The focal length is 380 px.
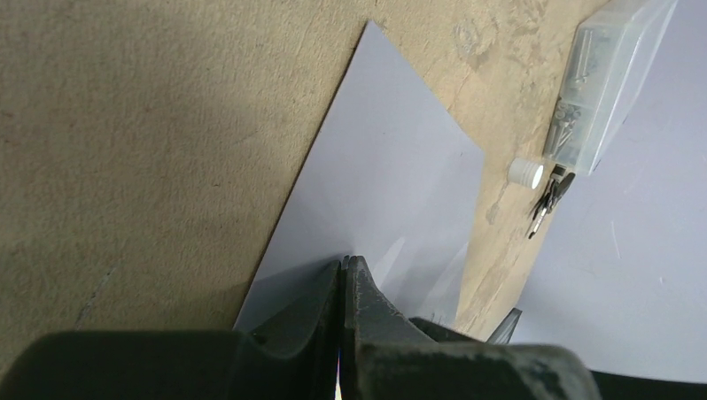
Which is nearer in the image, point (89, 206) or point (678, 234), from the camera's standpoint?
point (89, 206)

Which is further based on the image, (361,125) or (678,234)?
(678,234)

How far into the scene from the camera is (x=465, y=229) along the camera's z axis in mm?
261

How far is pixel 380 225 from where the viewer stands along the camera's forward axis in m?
0.166

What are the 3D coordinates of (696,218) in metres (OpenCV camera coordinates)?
(0.483, 0.026, 0.512)

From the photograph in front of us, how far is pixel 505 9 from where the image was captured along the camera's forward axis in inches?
7.14

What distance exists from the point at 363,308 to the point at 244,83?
0.201 feet

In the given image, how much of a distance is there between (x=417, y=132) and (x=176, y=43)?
10.6 cm

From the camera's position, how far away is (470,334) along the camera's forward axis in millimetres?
429

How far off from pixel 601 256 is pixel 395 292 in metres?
0.544

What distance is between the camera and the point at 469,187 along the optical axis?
235mm

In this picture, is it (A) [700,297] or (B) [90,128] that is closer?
(B) [90,128]

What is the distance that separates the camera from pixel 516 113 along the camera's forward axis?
0.841ft

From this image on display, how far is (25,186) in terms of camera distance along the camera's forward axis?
2.60 inches

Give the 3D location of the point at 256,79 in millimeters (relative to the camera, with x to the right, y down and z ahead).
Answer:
(-23, -29, 92)

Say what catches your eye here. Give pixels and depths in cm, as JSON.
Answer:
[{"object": "small white cap", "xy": [524, 171], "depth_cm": 28.8}]

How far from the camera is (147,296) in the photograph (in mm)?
92
